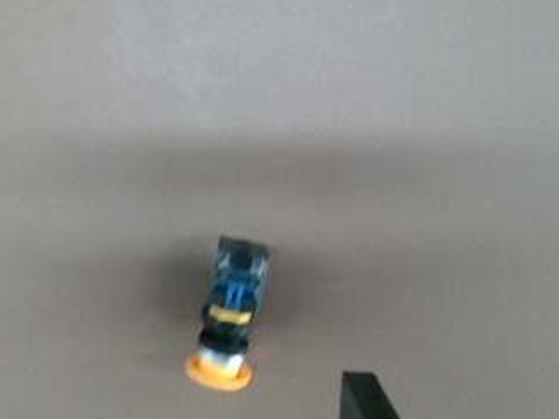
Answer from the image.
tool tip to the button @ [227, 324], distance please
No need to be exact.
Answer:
22 centimetres
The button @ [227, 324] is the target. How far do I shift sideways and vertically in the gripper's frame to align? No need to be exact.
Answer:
3 centimetres to the right; 7 centimetres down
